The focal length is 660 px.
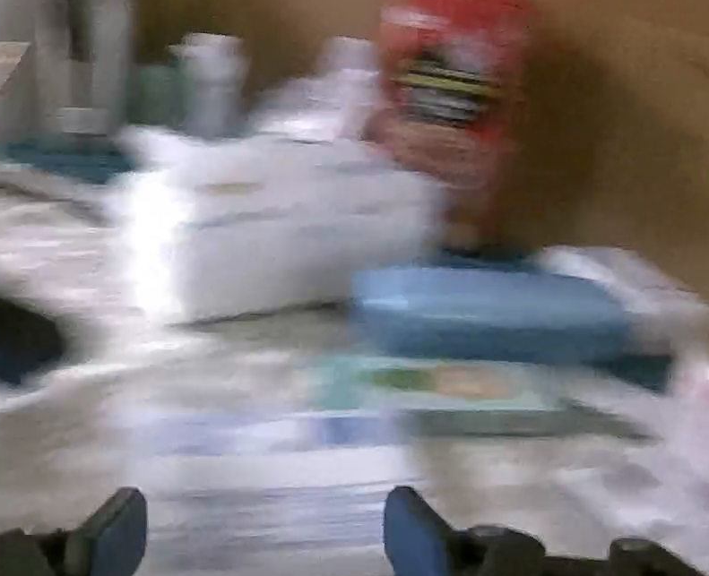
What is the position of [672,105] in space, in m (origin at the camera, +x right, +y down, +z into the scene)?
(0.238, -0.136, 0.435)

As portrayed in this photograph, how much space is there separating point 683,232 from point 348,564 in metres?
0.397

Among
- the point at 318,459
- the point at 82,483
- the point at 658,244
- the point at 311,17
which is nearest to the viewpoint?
the point at 82,483

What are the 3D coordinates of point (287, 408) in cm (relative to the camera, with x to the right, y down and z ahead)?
(-2.5, 4.6, 24.5)

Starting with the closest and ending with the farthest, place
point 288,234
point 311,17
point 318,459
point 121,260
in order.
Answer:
point 318,459, point 288,234, point 121,260, point 311,17

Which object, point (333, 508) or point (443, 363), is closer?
point (333, 508)

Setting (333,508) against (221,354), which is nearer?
(333,508)

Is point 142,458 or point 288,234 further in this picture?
point 288,234

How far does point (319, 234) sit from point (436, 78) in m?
0.169

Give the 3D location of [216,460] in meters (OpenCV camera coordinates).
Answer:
(-0.046, 0.058, 0.212)

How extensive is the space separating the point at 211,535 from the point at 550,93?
1.397 feet

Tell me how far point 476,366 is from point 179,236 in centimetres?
13.8

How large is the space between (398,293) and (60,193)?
0.320m

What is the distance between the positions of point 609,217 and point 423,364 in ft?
0.954

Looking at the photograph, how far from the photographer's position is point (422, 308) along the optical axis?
272mm

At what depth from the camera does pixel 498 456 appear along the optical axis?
23.1 cm

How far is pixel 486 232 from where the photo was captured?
454mm

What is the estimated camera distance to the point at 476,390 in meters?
0.252

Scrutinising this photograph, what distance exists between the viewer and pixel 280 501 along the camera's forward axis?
7.78 inches

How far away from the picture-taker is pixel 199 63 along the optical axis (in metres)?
0.528

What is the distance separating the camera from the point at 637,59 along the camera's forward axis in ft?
1.441

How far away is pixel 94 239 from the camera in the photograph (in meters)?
0.388

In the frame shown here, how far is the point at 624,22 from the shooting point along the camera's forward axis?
0.435m
